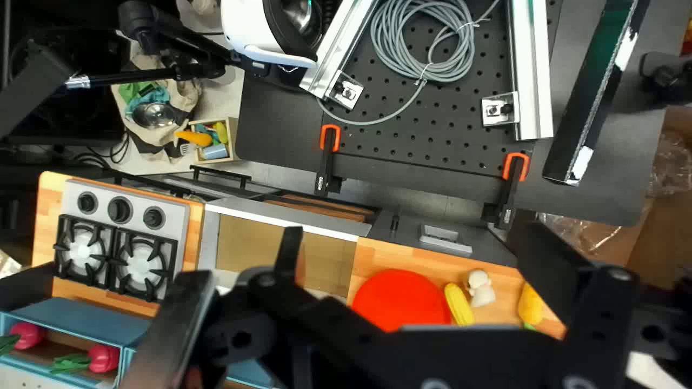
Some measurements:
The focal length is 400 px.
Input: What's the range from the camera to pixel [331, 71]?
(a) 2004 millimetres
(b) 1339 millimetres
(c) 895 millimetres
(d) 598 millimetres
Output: (d) 598 millimetres
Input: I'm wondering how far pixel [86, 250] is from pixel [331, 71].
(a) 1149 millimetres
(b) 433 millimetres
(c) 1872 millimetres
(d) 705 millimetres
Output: (d) 705 millimetres
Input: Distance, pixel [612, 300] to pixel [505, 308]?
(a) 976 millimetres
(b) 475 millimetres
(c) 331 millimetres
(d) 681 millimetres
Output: (d) 681 millimetres
